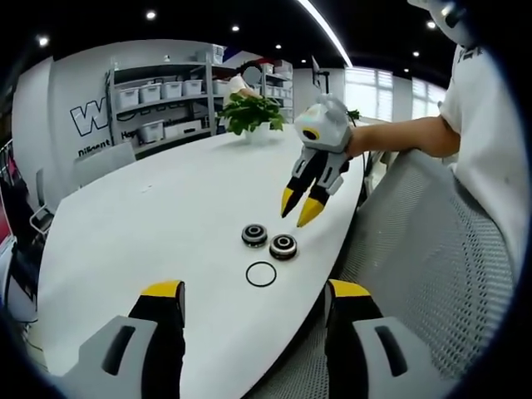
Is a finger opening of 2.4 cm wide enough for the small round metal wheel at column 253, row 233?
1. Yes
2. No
2.
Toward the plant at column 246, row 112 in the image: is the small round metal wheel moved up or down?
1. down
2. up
2.
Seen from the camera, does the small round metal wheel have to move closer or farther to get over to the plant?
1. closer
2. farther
2.
